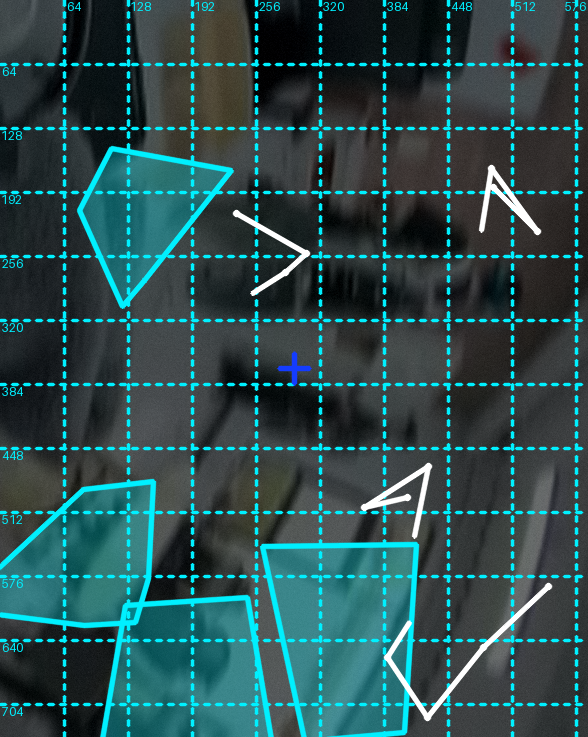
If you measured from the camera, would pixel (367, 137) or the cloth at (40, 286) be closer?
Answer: The cloth at (40, 286).
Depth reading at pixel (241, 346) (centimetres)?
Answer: 413 centimeters.
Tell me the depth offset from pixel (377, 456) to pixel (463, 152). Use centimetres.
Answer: -218 centimeters.
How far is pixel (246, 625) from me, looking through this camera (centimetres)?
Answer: 376 centimeters.
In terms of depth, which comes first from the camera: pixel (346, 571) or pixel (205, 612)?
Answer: Pixel (205, 612).
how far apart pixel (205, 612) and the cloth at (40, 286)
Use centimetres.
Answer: 424 centimeters.
